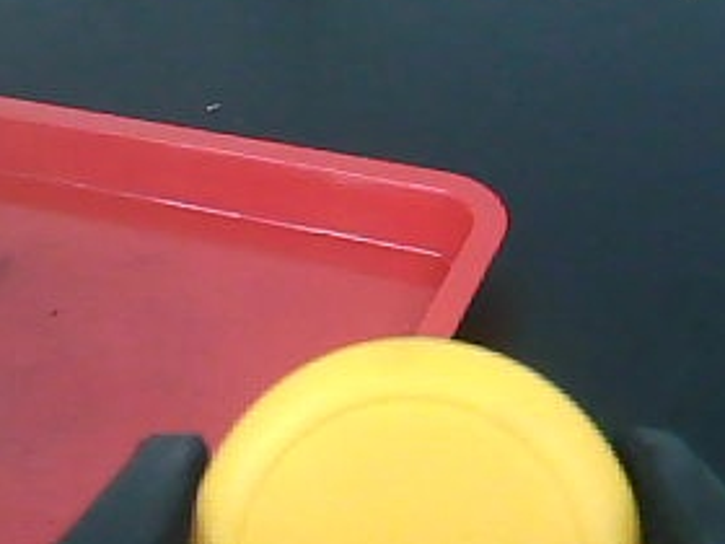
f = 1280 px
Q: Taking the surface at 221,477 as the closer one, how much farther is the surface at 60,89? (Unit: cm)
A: 60.2 cm
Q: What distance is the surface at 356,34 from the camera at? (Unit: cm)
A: 73.3 cm
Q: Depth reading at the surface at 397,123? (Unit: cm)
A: 65.6 cm
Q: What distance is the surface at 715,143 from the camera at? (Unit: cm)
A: 62.0 cm
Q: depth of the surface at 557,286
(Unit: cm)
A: 54.6 cm
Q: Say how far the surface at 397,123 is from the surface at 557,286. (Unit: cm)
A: 15.3 cm
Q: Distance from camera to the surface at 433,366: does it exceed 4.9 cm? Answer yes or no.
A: yes
